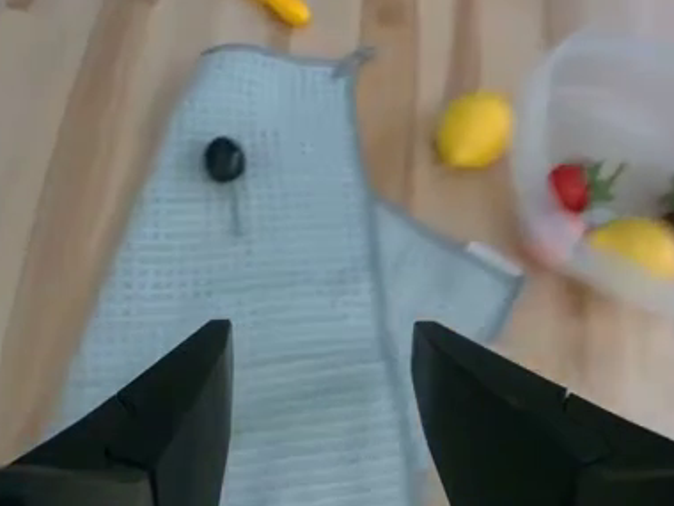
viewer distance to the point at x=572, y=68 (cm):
38.5
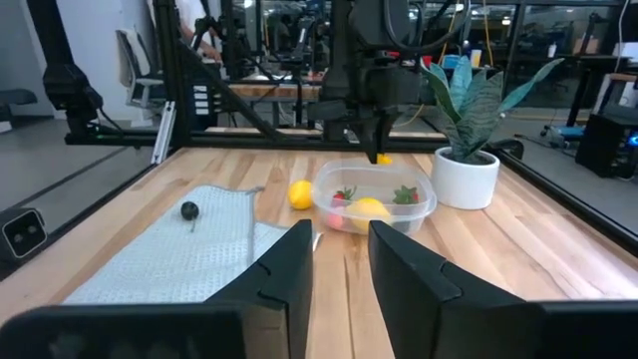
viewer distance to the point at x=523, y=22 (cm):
395.1
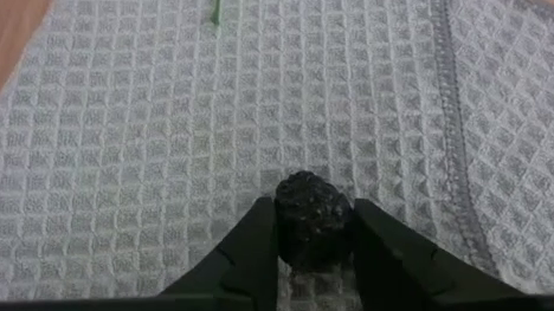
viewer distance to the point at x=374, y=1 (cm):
12.9
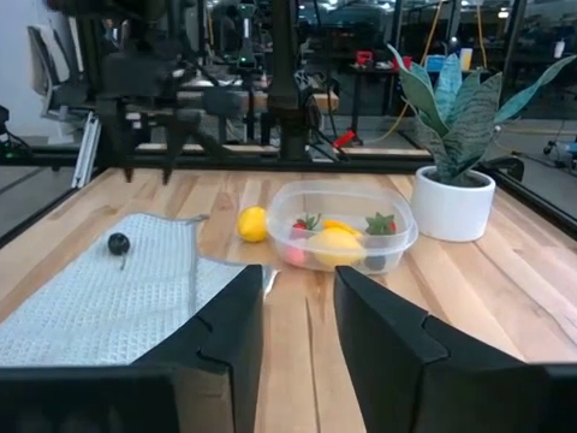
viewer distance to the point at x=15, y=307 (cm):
35.1
